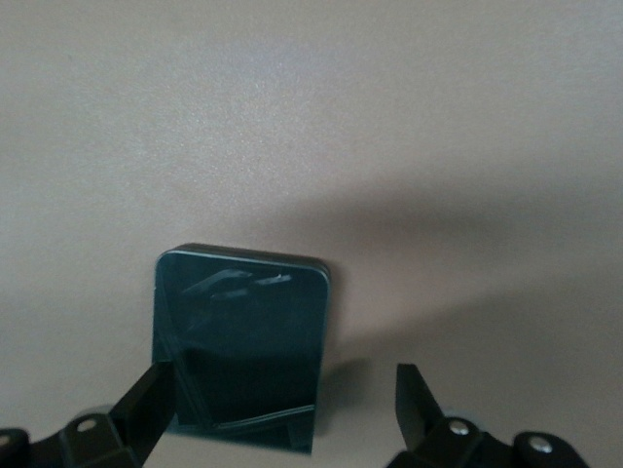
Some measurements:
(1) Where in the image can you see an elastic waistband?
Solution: I can't tell, because I don't see any elastic waistband.
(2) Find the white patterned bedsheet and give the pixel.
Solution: This image doesn't seem to have a white patterned bedsheet in it.
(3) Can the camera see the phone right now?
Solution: yes
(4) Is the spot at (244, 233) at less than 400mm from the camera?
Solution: yes
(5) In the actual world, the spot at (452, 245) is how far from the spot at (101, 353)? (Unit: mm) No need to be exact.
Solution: 168mm
